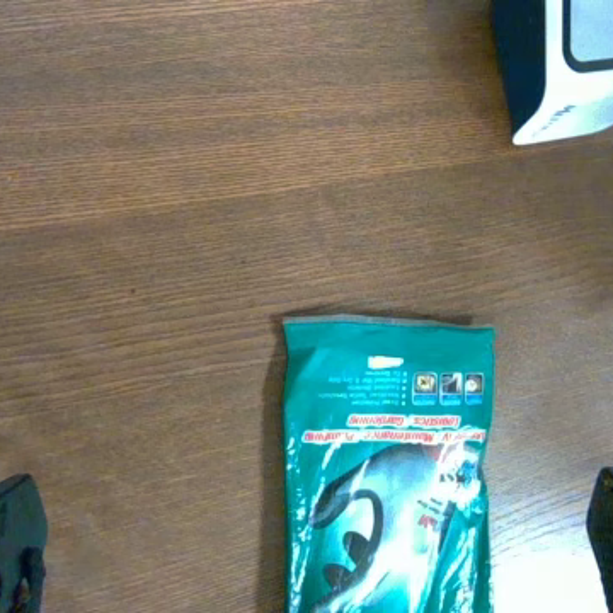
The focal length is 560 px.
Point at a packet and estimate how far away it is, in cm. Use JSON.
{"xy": [389, 377], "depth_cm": 34.0}
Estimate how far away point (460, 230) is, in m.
0.379
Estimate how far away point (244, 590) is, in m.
0.329
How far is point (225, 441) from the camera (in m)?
0.333
